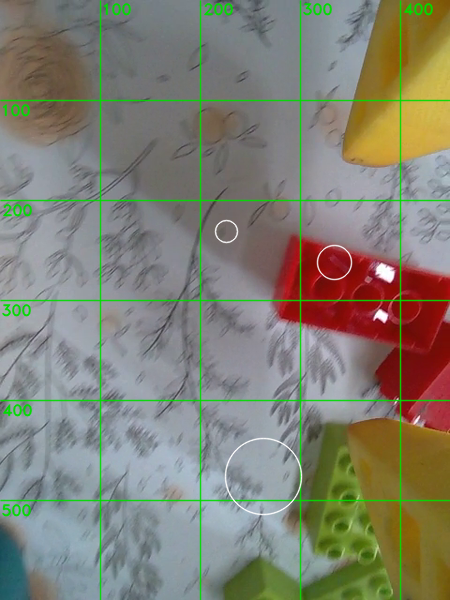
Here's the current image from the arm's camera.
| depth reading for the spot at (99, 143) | 14.2cm |
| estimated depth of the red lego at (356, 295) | 14.0cm |
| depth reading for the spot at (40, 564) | 19.8cm |
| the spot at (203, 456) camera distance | 18.2cm |
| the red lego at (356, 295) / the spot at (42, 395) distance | 14.7cm |
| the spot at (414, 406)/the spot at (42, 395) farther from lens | the spot at (42, 395) |
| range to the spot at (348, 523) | 16.7cm |
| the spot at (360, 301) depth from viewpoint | 14.0cm |
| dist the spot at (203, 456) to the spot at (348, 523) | 7.4cm |
